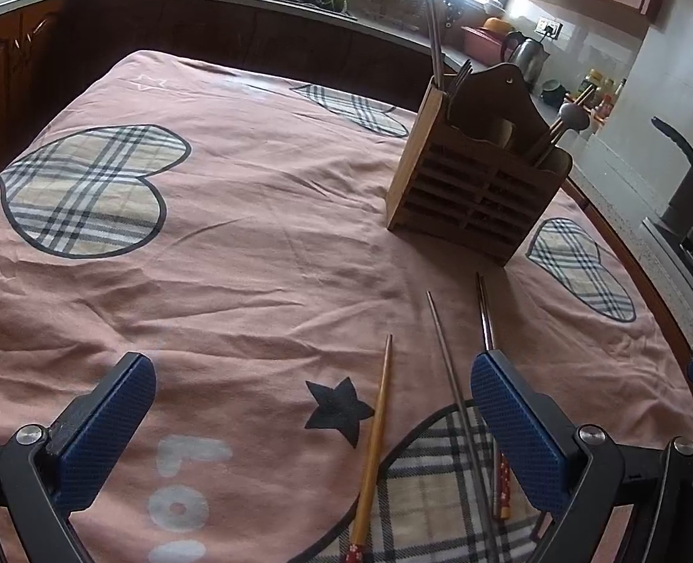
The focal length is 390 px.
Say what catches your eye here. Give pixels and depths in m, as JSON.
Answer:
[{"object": "slatted wooden utensil holder", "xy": [478, 189], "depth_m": 0.336}, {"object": "wooden chopstick", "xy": [370, 449], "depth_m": 0.206}, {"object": "metal chopstick", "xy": [456, 396], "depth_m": 0.252}, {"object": "pink tablecloth", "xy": [215, 258], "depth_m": 0.263}]

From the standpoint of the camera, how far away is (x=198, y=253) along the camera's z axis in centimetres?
26.0

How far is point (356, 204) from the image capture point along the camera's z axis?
14.96 inches

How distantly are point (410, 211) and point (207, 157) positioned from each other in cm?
20.5

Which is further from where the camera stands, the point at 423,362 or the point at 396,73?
the point at 396,73

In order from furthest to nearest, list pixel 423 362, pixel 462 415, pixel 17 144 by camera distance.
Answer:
pixel 17 144 → pixel 423 362 → pixel 462 415

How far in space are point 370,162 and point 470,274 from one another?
0.611 ft

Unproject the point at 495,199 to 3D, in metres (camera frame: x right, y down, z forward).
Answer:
(0.142, -0.075, 0.342)

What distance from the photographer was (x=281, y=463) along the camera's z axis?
18.5 cm

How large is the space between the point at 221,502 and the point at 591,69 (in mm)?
1709

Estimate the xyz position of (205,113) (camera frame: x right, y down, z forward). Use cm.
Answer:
(-16.8, -20.1, 41.2)

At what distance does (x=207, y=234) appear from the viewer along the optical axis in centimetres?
27.4

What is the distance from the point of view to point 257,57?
1195 mm

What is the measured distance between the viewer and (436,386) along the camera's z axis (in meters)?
0.254

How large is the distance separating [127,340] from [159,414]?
0.049 m

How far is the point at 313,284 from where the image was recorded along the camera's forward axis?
0.283 meters

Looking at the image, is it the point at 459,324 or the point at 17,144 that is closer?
the point at 459,324

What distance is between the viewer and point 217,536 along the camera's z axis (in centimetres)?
14.6
